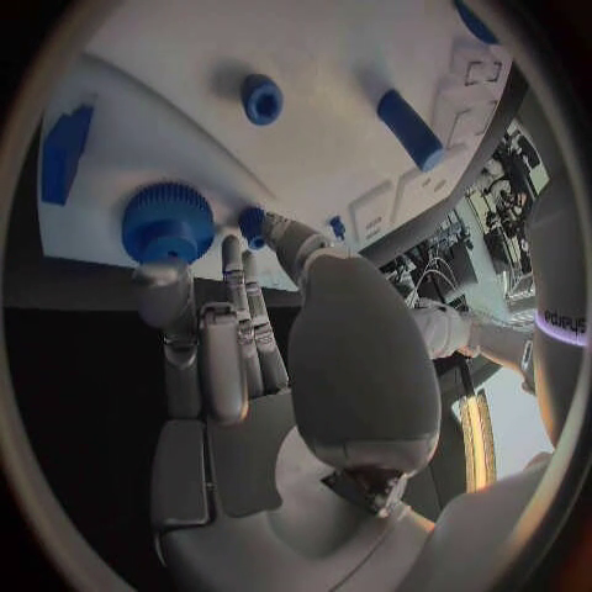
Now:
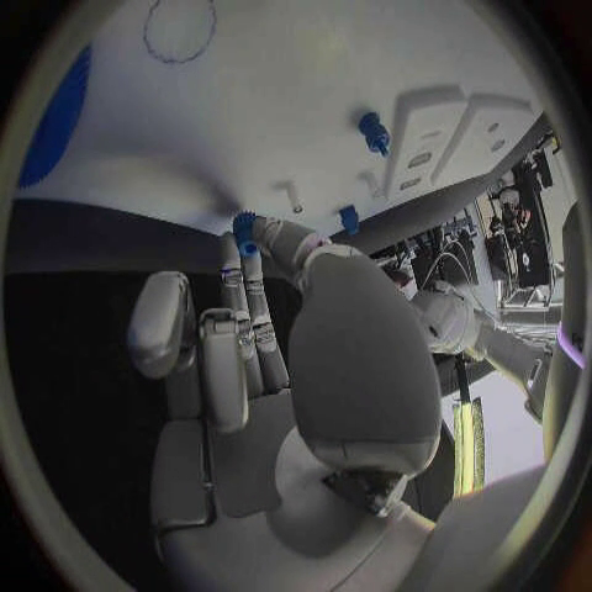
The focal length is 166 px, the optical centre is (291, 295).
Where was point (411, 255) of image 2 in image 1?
[409, 268]
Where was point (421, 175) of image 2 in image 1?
[381, 226]
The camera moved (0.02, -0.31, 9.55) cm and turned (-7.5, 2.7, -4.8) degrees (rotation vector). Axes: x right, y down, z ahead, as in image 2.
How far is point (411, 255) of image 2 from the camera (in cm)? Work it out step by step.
In image 1: (409, 268)
Lens distortion: too large to triangulate
Depth ≈ 115.1 cm
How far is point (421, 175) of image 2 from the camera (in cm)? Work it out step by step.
In image 1: (381, 226)
Lens distortion: too large to triangulate
Depth ≈ 12.5 cm
